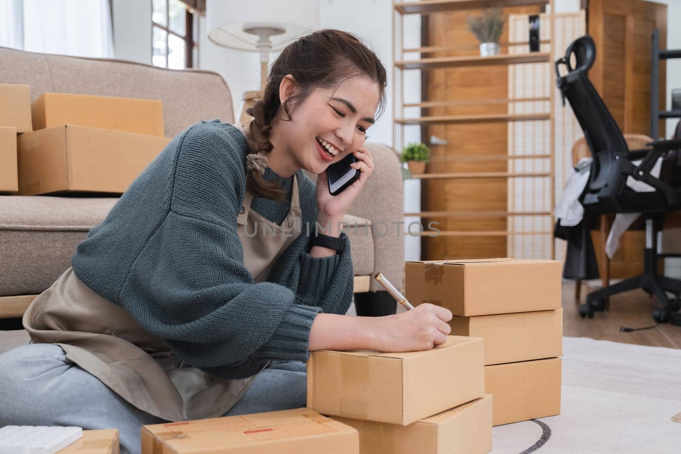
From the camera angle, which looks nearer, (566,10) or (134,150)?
(134,150)

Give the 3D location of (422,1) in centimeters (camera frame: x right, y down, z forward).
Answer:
(51, -140, 396)

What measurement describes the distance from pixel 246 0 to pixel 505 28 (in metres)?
2.64

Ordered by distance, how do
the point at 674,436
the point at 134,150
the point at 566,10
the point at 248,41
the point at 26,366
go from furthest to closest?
1. the point at 566,10
2. the point at 248,41
3. the point at 134,150
4. the point at 674,436
5. the point at 26,366

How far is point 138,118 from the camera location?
68.0 inches

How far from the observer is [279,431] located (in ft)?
2.53

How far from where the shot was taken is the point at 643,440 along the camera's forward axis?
1072mm

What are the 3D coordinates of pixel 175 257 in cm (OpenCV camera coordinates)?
(-23, 4, 88)

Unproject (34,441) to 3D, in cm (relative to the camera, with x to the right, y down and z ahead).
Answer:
(-34, 24, 70)

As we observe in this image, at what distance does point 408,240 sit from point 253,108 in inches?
147

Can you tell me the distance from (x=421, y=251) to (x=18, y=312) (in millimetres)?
3726

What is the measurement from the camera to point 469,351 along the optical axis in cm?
94

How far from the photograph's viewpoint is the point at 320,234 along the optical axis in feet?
3.87

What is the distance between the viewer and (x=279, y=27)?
2.64 metres

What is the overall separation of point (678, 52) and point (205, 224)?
4.28m

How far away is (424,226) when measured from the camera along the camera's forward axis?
4645 mm

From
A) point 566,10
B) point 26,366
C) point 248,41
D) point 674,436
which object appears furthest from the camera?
point 566,10

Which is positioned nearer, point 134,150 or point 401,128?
point 134,150

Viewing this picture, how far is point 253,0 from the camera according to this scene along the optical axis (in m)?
2.55

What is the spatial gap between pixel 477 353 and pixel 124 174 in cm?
100

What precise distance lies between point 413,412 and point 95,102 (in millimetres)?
1273

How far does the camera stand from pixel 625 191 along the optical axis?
8.60 feet

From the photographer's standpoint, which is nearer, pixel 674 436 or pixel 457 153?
pixel 674 436
